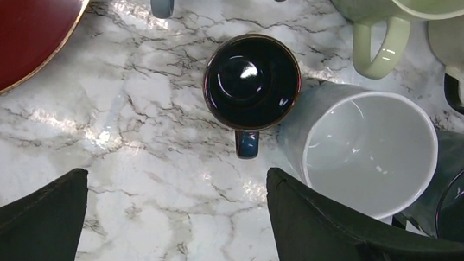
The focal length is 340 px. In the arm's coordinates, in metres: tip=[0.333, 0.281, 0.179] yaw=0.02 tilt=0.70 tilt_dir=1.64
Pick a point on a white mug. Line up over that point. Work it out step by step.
White mug: pixel (361, 146)
Going straight down, the gripper lands at: (190, 123)
Error right in the picture ≈ 0.156 m
Error up in the picture ≈ -0.022 m
Picture right, in the arm's axes = (cos(yaw), sin(yaw)) = (cos(0.02), sin(0.02)) = (1.000, 0.020)
Picture up, in the arm's axes = (-sin(yaw), cos(yaw)) = (-0.020, 1.000)
Move = error right · picture right + error up · picture up = 0.156 · (1.000, 0.020) + (-0.022) · (-0.020, 1.000) = (0.156, -0.019) m
New position = tip + move = (0.333, 0.281) + (0.156, -0.019) = (0.489, 0.262) m
Length of the move = √(0.156² + (-0.019)²) = 0.157 m
Lined up before moving (within 0.02 m)? 0.157 ≥ 0.02, so no
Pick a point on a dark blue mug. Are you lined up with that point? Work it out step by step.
Dark blue mug: pixel (251, 81)
Going straight down, the gripper lands at: (190, 123)
Error right in the picture ≈ 0.054 m
Error up in the picture ≈ 0.037 m
Picture right, in the arm's axes = (cos(yaw), sin(yaw)) = (cos(0.02), sin(0.02)) = (1.000, 0.020)
Picture up, in the arm's axes = (-sin(yaw), cos(yaw)) = (-0.020, 1.000)
Move = error right · picture right + error up · picture up = 0.054 · (1.000, 0.020) + 0.037 · (-0.020, 1.000) = (0.053, 0.038) m
New position = tip + move = (0.333, 0.281) + (0.053, 0.038) = (0.386, 0.319) m
Length of the move = √(0.053² + 0.038²) = 0.065 m
Lined up (within 0.02 m)? 0.065 ≥ 0.02, so no
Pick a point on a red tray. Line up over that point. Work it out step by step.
Red tray: pixel (13, 8)
Going straight down, the gripper lands at: (190, 123)
Error right in the picture ≈ -0.150 m
Error up in the picture ≈ 0.102 m
Picture right, in the arm's axes = (cos(yaw), sin(yaw)) = (cos(0.02), sin(0.02)) = (1.000, 0.020)
Picture up, in the arm's axes = (-sin(yaw), cos(yaw)) = (-0.020, 1.000)
Move = error right · picture right + error up · picture up = -0.150 · (1.000, 0.020) + 0.102 · (-0.020, 1.000) = (-0.152, 0.099) m
New position = tip + move = (0.333, 0.281) + (-0.152, 0.099) = (0.181, 0.380) m
Length of the move = √((-0.152)² + 0.099²) = 0.181 m
Lined up before moving (within 0.02 m)? 0.181 ≥ 0.02, so no
